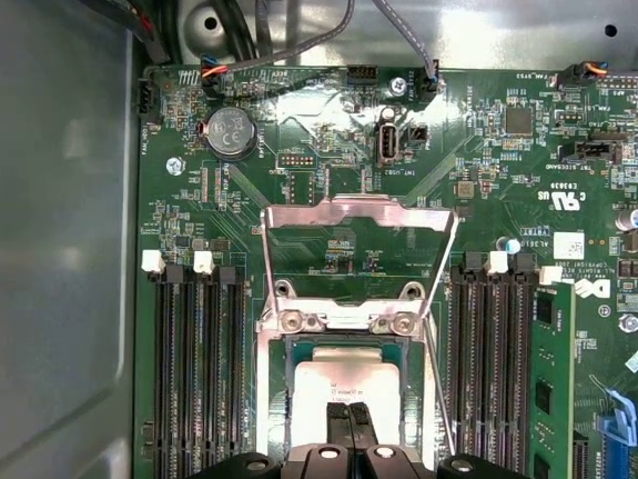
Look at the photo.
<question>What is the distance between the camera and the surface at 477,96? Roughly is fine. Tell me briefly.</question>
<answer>189 mm.</answer>
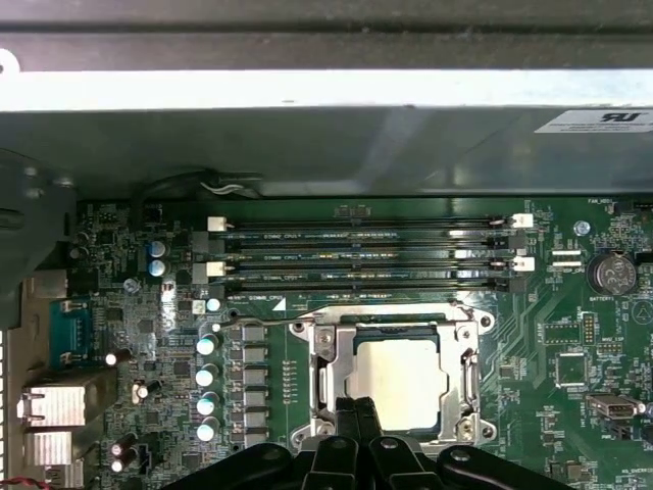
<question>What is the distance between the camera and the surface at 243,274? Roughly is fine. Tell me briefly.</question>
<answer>198 mm.</answer>
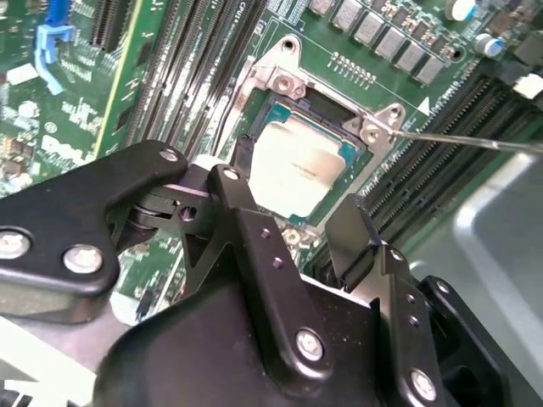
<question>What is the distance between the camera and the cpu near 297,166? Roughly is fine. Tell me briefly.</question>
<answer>160 mm.</answer>
